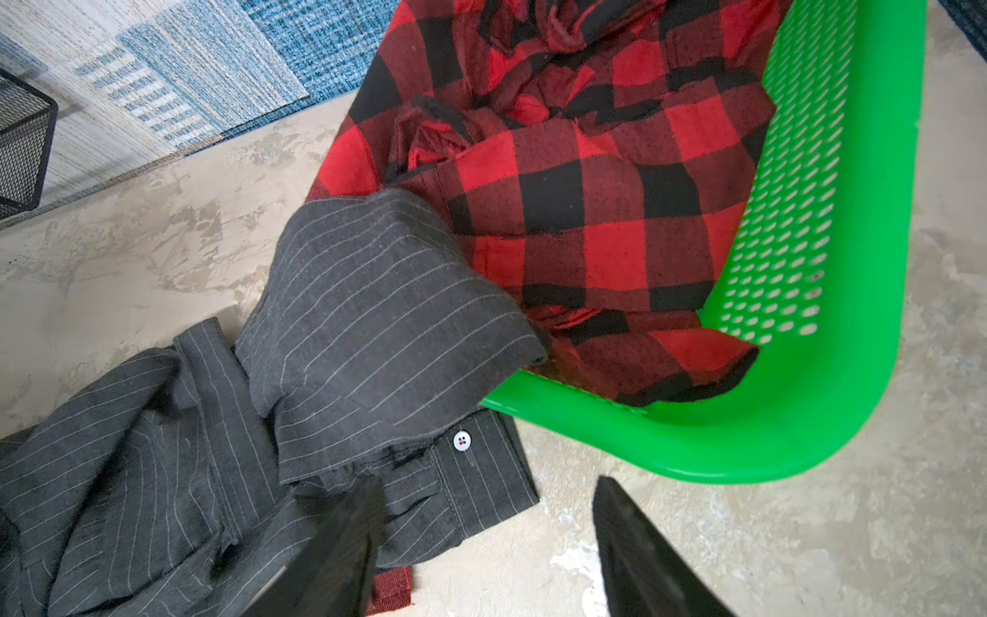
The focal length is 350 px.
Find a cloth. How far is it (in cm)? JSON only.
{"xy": [570, 123], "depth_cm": 21.3}
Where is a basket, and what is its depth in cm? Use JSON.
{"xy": [810, 290], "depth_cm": 14.5}
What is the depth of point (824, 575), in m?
0.175
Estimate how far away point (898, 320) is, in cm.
12.0
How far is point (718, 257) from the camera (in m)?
0.204
